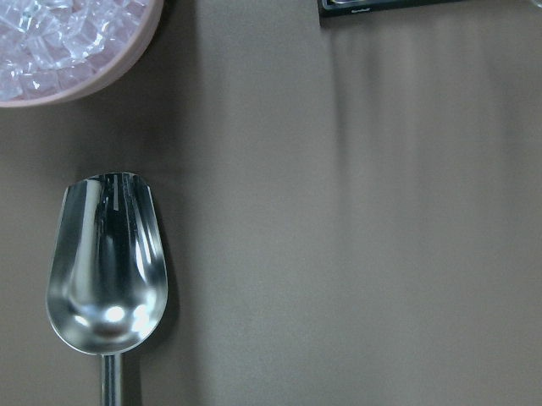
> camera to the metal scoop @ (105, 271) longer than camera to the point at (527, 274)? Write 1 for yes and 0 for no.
0
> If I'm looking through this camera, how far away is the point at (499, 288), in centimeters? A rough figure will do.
36 cm
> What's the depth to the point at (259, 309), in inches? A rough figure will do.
14 in
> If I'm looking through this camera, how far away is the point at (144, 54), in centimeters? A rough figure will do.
34 cm
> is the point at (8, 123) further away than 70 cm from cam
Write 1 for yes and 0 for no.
0
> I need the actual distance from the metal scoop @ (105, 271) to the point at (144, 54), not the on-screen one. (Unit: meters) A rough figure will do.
0.19 m
